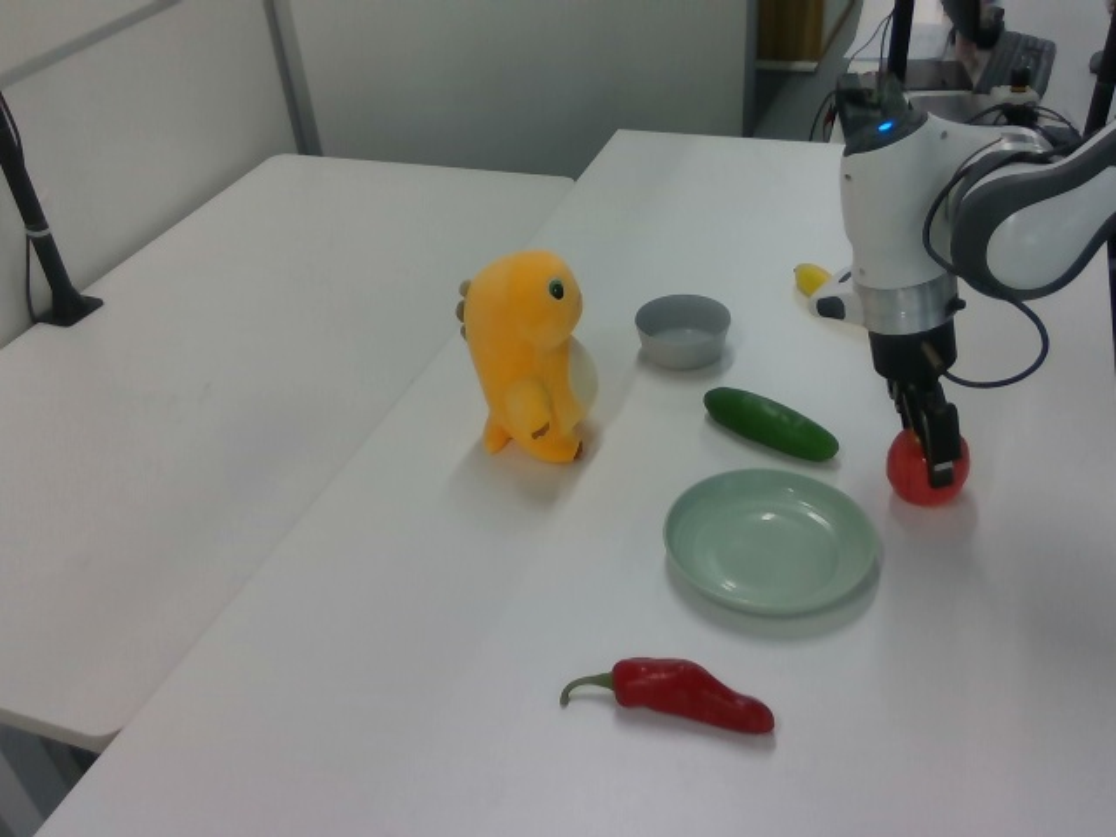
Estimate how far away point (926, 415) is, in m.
0.956
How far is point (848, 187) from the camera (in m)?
0.896
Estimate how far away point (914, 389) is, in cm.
98.3
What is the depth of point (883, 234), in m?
0.894
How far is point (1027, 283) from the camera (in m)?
0.806
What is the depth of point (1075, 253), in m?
0.792
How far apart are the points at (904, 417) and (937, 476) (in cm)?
8.8
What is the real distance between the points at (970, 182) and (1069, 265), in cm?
10.3
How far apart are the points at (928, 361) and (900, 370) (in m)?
0.025
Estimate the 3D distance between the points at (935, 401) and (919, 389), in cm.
1.8
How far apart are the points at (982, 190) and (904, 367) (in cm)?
19.9
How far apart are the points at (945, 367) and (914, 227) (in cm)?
15.0
